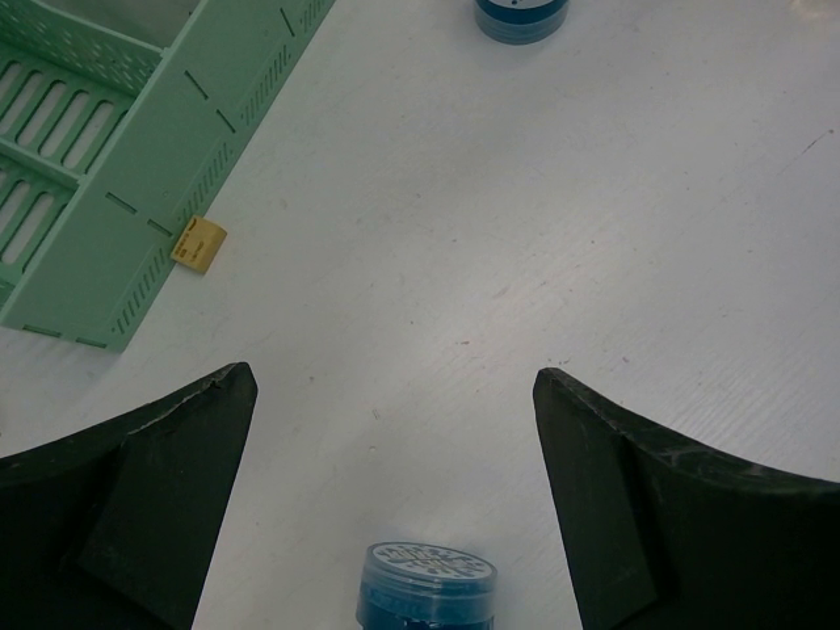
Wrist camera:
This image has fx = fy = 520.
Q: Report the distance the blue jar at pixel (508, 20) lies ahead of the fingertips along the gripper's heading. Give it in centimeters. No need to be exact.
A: Approximately 27 centimeters.
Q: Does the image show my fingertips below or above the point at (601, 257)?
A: Below.
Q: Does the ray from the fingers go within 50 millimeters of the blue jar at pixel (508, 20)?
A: Nope.
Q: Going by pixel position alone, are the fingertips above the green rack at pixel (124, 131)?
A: Nope.
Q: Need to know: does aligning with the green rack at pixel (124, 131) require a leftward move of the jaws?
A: Yep.
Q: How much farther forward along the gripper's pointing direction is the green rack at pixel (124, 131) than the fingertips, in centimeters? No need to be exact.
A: Approximately 16 centimeters.
